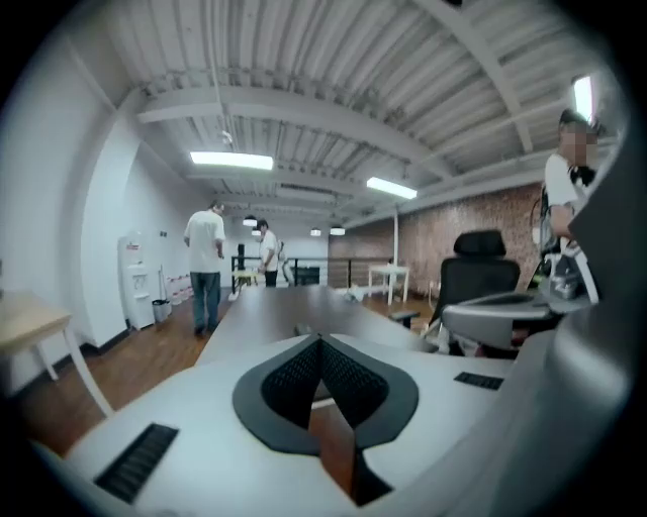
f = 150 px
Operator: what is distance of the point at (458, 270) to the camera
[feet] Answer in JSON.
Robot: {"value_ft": 2.6}
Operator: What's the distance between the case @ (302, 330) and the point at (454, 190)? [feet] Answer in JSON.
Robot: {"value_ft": 13.8}
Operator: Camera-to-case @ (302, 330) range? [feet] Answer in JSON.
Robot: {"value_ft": 1.6}
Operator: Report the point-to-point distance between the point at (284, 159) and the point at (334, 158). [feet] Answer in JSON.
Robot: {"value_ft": 3.2}
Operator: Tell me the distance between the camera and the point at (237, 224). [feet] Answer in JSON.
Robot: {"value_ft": 17.4}
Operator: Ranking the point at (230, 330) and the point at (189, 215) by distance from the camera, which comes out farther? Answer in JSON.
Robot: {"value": "point at (189, 215)"}
